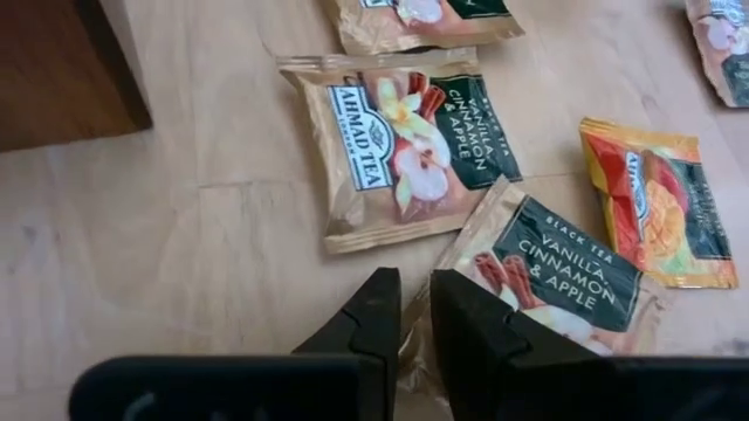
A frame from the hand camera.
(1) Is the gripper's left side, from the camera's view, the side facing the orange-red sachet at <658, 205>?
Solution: no
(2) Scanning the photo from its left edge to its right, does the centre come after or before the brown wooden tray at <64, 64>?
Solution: after
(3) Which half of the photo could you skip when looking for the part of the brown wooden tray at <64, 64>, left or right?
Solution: right
